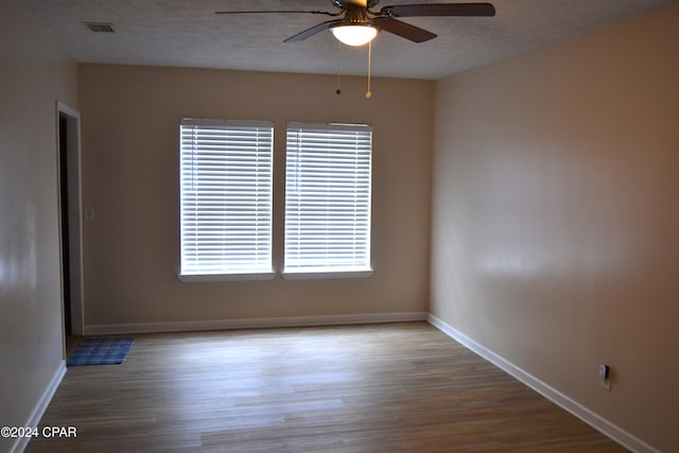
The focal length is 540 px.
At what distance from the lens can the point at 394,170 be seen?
5.66 meters

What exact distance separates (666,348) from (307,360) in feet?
8.66

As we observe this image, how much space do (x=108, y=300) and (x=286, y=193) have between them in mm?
1972

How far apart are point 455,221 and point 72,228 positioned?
3.54 meters

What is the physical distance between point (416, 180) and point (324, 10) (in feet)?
9.22

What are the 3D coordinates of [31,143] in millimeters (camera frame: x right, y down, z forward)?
(-1873, -503, 3289)

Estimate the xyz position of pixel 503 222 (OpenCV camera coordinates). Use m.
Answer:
(1.33, -0.03, 4.41)

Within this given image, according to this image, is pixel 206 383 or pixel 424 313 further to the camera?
pixel 424 313

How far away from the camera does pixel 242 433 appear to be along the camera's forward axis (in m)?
3.25

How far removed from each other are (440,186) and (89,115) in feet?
11.2

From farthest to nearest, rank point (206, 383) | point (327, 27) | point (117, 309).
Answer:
point (117, 309)
point (206, 383)
point (327, 27)

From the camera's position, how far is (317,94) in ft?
17.7

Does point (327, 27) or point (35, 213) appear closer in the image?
point (327, 27)

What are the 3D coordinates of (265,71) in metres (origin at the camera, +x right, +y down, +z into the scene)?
(-0.71, -1.49, 5.20)

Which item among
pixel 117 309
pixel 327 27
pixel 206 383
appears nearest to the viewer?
pixel 327 27

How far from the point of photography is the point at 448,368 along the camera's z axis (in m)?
4.41

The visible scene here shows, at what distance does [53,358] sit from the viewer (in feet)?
12.6

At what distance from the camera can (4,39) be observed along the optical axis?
9.36ft

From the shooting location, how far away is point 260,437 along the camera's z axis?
3197 mm

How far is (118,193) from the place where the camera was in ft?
16.5

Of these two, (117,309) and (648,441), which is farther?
(117,309)

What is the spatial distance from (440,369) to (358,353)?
2.46 feet

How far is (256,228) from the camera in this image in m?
5.37
